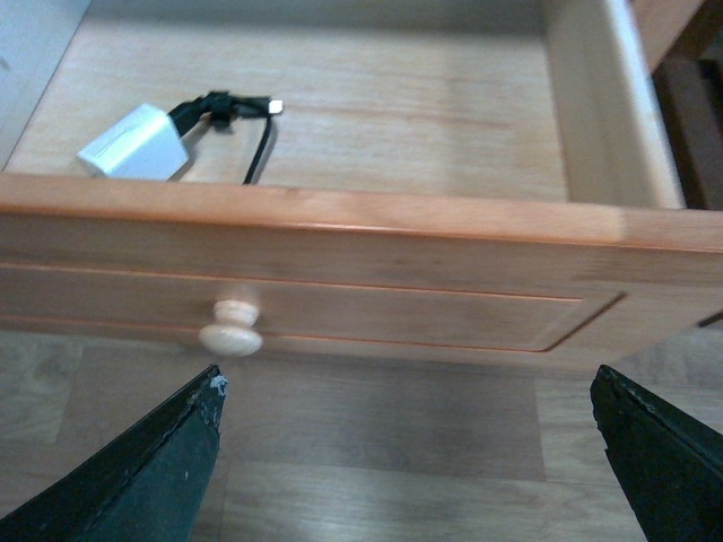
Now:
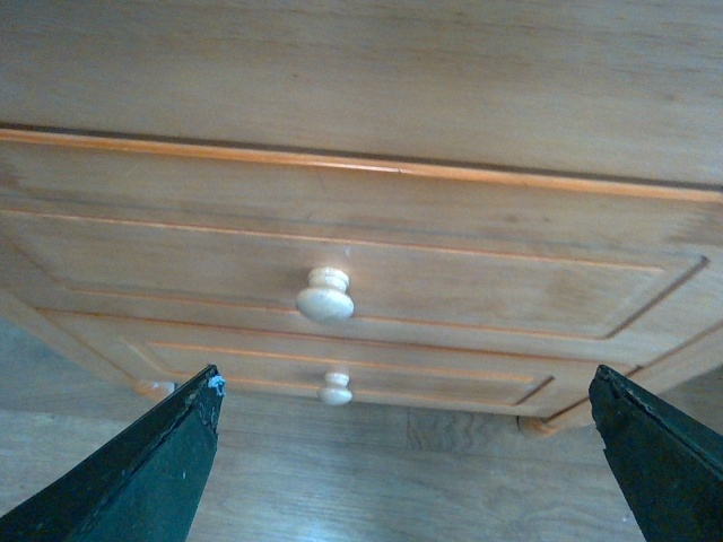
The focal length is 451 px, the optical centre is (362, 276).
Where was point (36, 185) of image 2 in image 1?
out of view
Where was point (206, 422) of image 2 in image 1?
on the gripper
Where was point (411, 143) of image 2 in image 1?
out of view
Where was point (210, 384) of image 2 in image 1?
on the gripper
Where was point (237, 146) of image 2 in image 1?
out of view
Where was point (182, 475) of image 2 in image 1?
on the gripper
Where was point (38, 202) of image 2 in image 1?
out of view
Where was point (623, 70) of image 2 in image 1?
out of view
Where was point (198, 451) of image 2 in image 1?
on the gripper
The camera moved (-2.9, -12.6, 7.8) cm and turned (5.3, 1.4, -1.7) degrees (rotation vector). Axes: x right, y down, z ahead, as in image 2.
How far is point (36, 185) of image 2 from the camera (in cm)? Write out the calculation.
Same point in image 1: out of view, so can't triangulate
Depth by eye ≈ 16.2 cm
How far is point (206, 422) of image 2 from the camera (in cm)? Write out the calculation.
Same point in image 1: it moves with the camera, so can't triangulate
Depth by eye ≈ 9.0 cm
